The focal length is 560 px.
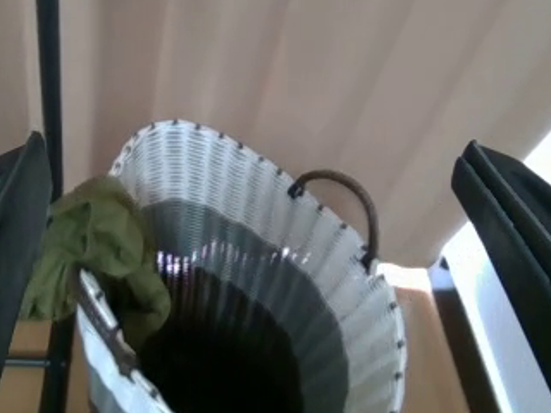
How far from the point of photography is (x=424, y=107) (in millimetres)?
922

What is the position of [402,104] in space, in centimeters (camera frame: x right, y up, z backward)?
(20.1, 16.5, -91.6)

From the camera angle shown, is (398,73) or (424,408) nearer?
(398,73)

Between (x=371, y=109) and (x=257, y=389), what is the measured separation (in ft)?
1.630

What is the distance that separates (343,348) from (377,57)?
0.428 m

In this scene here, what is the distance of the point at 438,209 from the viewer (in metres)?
1.118

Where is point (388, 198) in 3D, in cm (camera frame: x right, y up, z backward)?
(21.2, 1.5, -108.8)

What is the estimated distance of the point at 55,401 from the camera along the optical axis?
863mm

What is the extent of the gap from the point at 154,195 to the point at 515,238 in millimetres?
731

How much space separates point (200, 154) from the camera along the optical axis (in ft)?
2.560

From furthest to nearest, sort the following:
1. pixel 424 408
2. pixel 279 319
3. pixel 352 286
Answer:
1. pixel 424 408
2. pixel 279 319
3. pixel 352 286

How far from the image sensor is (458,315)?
47.45 inches

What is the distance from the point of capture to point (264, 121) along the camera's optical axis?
0.928 m

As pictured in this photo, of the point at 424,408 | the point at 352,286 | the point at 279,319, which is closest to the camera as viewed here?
the point at 352,286

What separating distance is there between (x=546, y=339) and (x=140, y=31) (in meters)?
0.703

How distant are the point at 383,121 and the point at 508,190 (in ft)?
2.623

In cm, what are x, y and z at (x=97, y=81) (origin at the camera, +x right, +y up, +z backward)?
(-26.3, 18.5, -80.1)

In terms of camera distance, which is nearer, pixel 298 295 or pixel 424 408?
pixel 298 295

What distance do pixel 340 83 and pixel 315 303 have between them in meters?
0.348

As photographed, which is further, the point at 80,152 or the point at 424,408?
the point at 424,408

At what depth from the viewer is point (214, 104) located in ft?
2.868

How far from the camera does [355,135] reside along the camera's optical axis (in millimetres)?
973

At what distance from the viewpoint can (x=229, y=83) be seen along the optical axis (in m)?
0.851
